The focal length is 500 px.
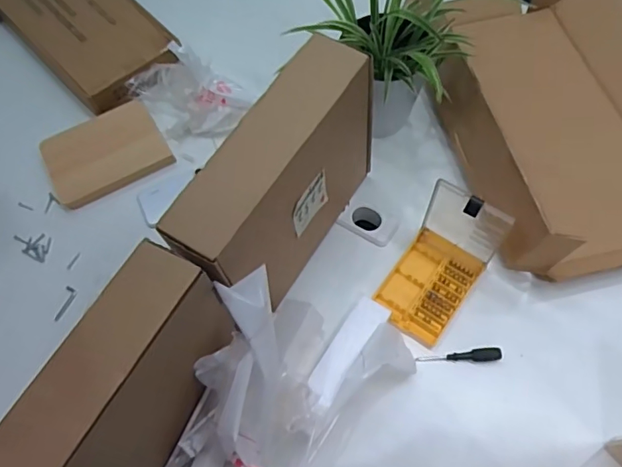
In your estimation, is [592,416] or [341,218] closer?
[592,416]

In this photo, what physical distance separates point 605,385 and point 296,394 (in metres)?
0.42

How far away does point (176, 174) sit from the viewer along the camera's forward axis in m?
0.87

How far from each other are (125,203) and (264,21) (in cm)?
48.2

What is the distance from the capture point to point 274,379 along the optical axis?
600 mm

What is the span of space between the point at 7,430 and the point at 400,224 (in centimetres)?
58.9

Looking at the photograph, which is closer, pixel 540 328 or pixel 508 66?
pixel 540 328

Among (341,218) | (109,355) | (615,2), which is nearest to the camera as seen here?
(109,355)

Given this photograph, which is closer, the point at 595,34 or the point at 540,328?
the point at 540,328

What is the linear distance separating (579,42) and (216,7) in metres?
0.69

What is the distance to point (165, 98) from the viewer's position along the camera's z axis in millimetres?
913

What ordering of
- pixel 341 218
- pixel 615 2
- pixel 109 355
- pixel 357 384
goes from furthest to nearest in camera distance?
1. pixel 615 2
2. pixel 341 218
3. pixel 357 384
4. pixel 109 355

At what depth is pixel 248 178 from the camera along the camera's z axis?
0.53 metres

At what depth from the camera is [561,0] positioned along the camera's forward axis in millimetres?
959

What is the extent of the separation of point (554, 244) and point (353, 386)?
0.32 m

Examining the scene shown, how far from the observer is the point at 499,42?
942 millimetres

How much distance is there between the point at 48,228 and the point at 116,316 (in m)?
0.44

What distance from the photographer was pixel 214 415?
60.2 cm

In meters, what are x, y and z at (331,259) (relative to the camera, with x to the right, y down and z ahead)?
(0.033, 0.042, 0.790)

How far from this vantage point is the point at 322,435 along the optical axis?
0.63 m

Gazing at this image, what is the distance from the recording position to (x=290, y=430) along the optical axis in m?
0.61

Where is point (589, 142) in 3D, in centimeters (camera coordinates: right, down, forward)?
(46.5, -15.2, 83.8)

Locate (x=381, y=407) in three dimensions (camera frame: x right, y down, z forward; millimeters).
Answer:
(96, 238, 683)
